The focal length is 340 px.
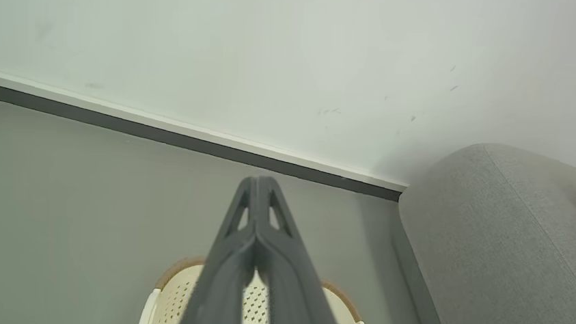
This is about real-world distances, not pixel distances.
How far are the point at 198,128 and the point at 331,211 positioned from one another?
0.376 metres

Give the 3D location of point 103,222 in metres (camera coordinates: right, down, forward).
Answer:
(-0.329, 0.108, 0.555)

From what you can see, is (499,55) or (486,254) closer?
(486,254)

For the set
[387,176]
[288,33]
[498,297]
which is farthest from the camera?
[387,176]

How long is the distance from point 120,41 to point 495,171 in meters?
0.713

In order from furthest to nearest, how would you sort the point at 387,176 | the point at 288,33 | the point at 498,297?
the point at 387,176
the point at 288,33
the point at 498,297

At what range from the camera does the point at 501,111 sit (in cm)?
77.0

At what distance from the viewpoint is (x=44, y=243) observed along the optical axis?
19.10 inches

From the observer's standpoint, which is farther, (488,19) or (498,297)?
(488,19)

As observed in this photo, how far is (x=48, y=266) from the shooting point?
467mm

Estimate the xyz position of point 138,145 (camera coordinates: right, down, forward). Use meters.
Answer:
(-0.332, -0.039, 0.707)

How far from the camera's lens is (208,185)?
71.5cm

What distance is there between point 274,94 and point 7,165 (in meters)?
0.525

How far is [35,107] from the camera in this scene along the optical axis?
25.14 inches

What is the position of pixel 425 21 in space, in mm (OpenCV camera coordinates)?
(247, -253, 621)

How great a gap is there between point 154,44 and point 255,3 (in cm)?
19.8

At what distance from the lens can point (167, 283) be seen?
399 mm

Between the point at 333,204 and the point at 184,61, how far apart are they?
1.595 feet

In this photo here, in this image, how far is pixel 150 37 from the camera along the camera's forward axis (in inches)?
23.01

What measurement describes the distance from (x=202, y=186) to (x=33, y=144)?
1.130 ft

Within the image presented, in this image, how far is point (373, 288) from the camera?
2.329 ft

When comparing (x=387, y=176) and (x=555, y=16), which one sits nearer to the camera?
(x=555, y=16)

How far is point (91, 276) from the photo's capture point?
0.488 meters
